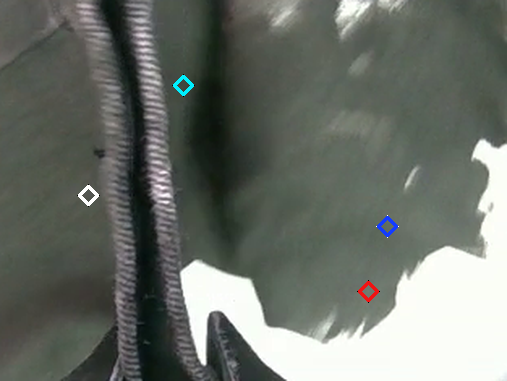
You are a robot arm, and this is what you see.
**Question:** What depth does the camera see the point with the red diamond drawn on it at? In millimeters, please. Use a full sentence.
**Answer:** The depth of the point with the red diamond drawn on it is 218 mm.

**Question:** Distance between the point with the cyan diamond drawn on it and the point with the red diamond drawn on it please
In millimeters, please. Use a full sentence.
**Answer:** Between the point with the cyan diamond drawn on it and the point with the red diamond drawn on it, the distance is 94 mm.

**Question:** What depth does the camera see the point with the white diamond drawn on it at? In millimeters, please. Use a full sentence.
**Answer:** The point with the white diamond drawn on it sits 178 mm from the camera.

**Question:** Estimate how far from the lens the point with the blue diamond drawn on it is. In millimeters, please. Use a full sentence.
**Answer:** The point with the blue diamond drawn on it sits 211 mm from the camera.

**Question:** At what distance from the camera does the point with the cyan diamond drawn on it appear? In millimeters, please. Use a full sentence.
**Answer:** In camera coordinates, the point with the cyan diamond drawn on it has a depth of 182 mm.

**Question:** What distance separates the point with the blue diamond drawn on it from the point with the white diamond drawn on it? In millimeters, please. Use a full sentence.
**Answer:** The direct distance between the point with the blue diamond drawn on it and the point with the white diamond drawn on it works out to 97 mm.

